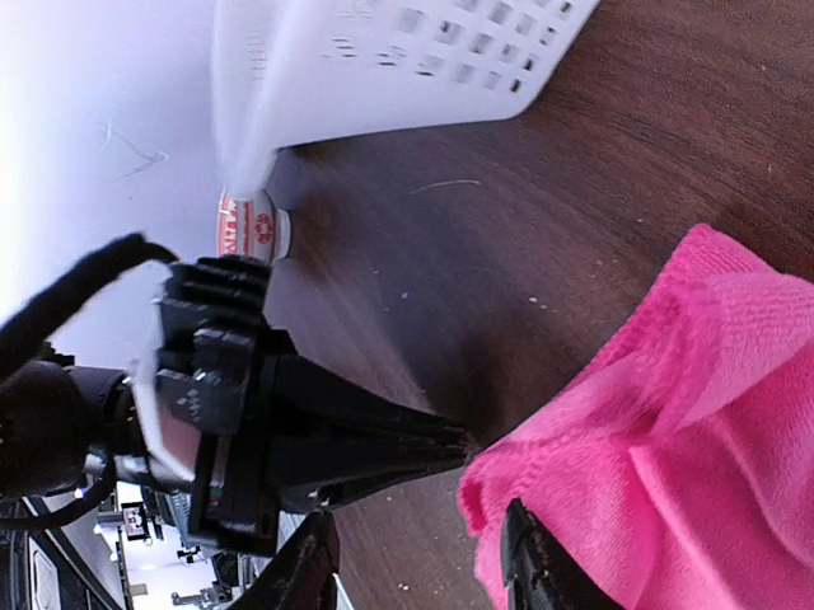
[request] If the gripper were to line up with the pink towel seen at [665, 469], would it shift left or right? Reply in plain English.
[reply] The pink towel? right.
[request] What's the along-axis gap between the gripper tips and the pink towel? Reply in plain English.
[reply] 0.6 centimeters more.
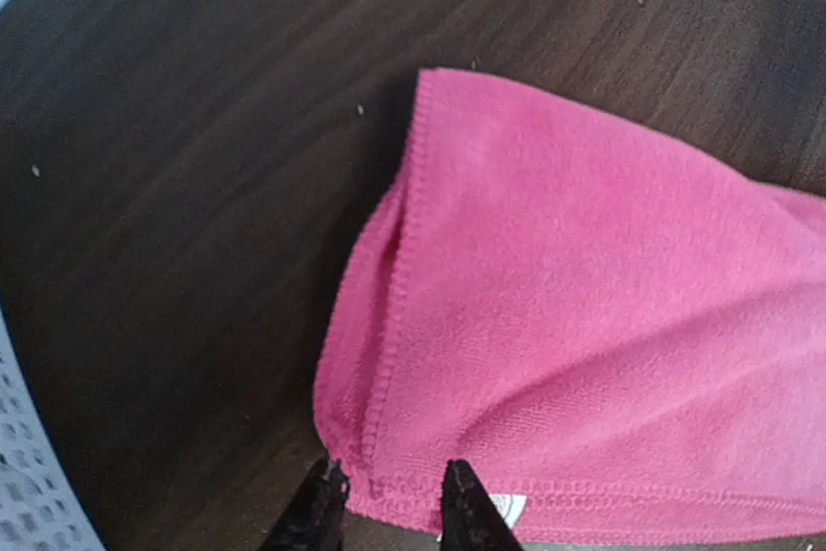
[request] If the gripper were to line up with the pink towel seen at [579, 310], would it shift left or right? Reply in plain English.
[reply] The pink towel? right.
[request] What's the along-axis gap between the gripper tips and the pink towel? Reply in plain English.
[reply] 5.8 centimeters more.
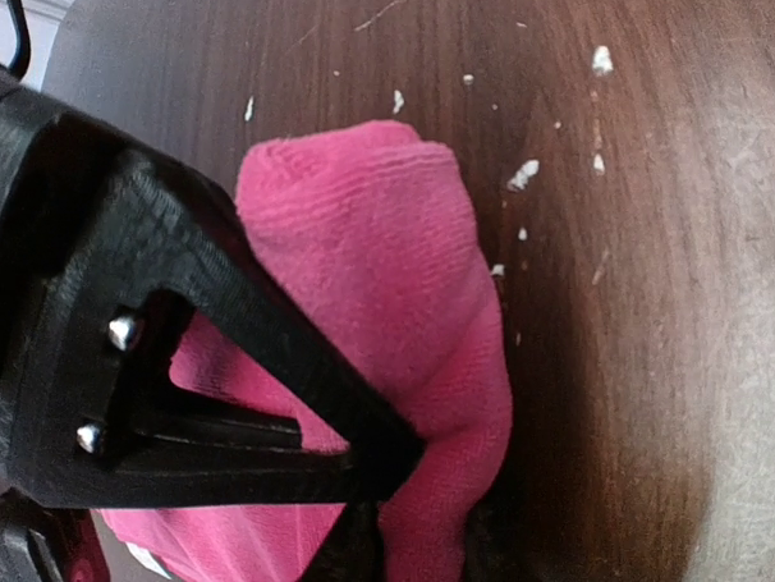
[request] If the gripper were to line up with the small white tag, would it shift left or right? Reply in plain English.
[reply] The small white tag? left.
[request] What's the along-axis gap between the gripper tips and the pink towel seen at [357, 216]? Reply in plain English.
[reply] 0.6 centimeters more.
